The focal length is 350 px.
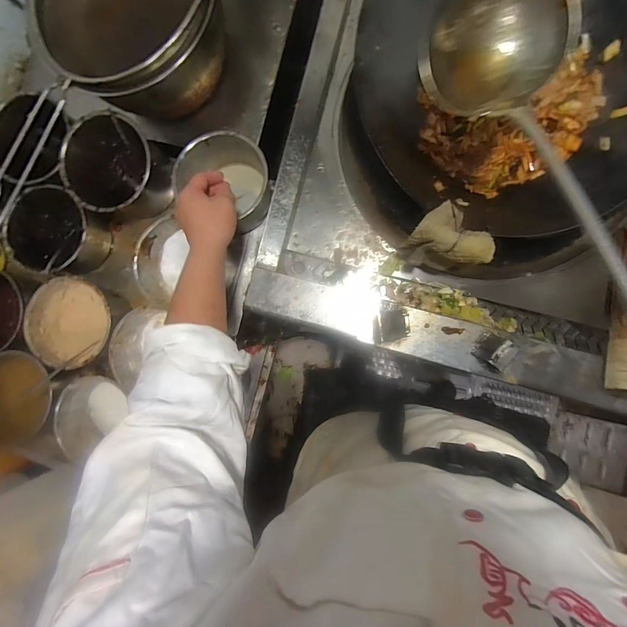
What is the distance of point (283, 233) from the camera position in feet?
2.084

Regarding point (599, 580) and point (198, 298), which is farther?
point (198, 298)

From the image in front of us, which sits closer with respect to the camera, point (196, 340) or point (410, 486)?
point (410, 486)

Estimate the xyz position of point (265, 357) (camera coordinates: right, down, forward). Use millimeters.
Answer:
(-144, 131, 1039)

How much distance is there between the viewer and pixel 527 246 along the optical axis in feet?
1.800

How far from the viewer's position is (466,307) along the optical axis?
2.051 feet

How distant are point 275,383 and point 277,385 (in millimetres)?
15

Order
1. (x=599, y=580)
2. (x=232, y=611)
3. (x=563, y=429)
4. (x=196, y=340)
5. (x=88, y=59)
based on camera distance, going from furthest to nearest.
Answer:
(x=563, y=429), (x=88, y=59), (x=196, y=340), (x=599, y=580), (x=232, y=611)

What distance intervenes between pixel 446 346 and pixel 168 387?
441 mm

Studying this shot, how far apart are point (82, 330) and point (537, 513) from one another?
742 millimetres

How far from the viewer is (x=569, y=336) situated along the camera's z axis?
614 mm

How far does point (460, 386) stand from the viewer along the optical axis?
134.9 centimetres

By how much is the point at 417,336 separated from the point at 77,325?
24.85 inches

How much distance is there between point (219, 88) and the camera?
642mm

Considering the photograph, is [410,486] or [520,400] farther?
[520,400]

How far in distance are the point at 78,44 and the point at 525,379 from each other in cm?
88.9

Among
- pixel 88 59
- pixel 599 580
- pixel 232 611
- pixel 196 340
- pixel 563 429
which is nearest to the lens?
pixel 232 611

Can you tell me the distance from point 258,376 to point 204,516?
795 millimetres

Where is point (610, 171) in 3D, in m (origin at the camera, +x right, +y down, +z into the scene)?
(0.396, -0.190, 0.461)

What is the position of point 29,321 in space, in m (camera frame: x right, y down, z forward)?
(-0.491, 0.014, 0.597)

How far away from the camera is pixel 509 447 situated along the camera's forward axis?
13.80 inches

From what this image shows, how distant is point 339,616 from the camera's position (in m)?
0.178

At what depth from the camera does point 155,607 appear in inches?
7.25
